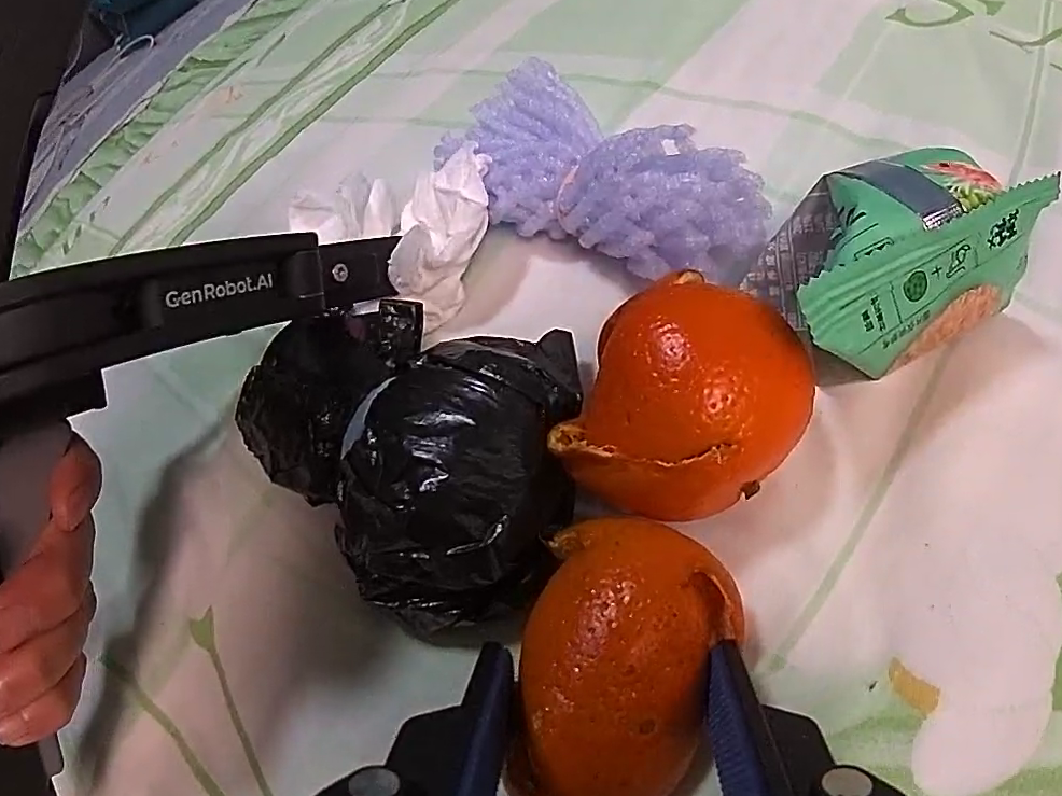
A puck slides from the green snack wrapper horizontally toward the left border of the image. Will it go over the image's central vertical line?
[1] yes [2] no
1
Suppose a half-photo thumbnail must exclude the green snack wrapper. Which half, left or right, should it show?
[1] left [2] right
1
